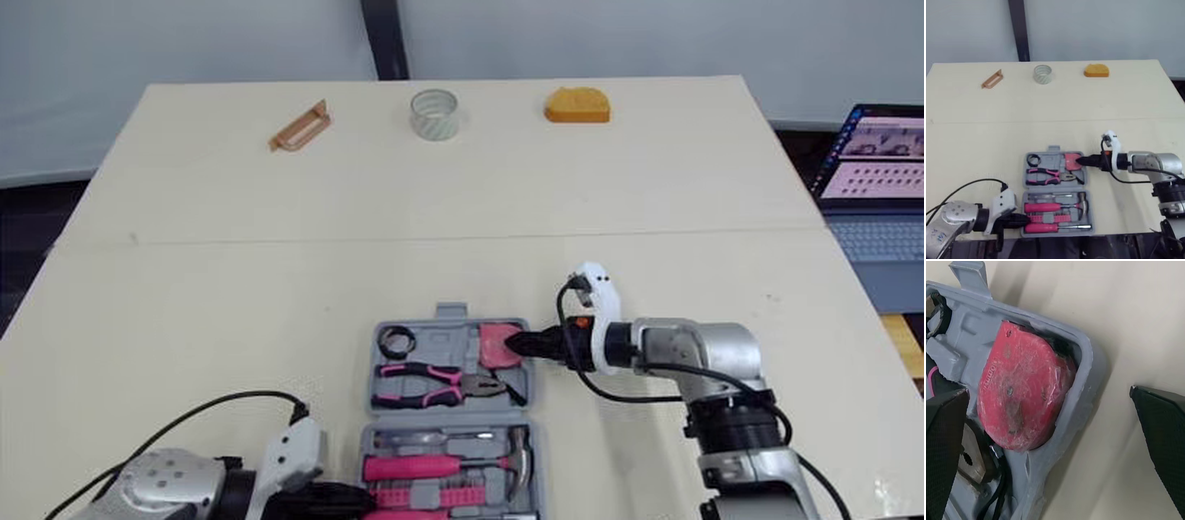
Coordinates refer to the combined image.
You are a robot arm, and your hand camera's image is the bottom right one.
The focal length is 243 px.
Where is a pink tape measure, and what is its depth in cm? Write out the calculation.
Location: (1022, 386)
Edges: (1000, 445), (1043, 335)
Size in the image = sqrt((1043 - 1000)**2 + (445 - 335)**2) = 118 px
True size ~ 5.4 cm
Distance from the camera = focal length * true size / size in the image = 243 * 5.4 / 118 = 11.1 cm
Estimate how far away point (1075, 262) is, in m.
0.13
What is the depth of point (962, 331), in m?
0.17
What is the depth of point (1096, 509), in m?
0.10
